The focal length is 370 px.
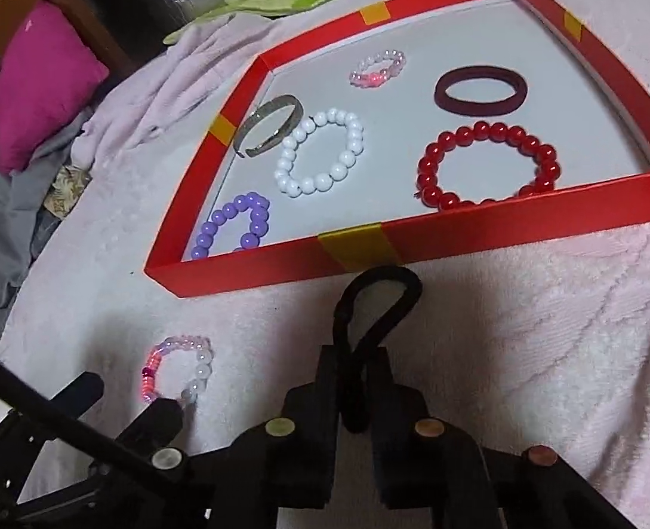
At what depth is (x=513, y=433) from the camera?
9.6 cm

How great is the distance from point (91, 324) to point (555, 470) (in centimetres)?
33.0

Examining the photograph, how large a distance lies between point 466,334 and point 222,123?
24.5 centimetres

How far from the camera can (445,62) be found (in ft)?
0.699

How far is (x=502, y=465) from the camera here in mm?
69

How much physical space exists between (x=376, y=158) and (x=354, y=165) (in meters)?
0.012

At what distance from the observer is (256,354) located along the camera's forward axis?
0.163 meters

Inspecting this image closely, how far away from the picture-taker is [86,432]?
0.177ft

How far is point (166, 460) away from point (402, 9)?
0.357m

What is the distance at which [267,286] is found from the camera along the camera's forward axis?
181 millimetres

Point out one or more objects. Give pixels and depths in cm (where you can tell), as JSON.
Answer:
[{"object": "silver metal cuff", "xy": [268, 124], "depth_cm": 27.1}, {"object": "white bead bracelet", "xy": [321, 159]}, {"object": "small pink bead ring", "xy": [378, 67]}, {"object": "purple bead bracelet", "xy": [236, 224]}, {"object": "dark maroon bangle", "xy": [480, 91]}, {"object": "red bead bracelet", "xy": [486, 168]}]

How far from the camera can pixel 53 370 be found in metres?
0.271

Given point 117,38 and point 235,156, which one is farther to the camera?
point 117,38

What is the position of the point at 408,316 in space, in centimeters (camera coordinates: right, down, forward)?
(3.2, 2.0, 13.7)

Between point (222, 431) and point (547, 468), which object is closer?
point (547, 468)

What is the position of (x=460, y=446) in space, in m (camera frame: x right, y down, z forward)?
(0.030, 0.041, 0.071)

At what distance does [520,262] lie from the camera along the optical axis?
0.125 meters

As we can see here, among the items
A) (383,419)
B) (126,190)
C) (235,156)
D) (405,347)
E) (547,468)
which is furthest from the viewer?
(126,190)
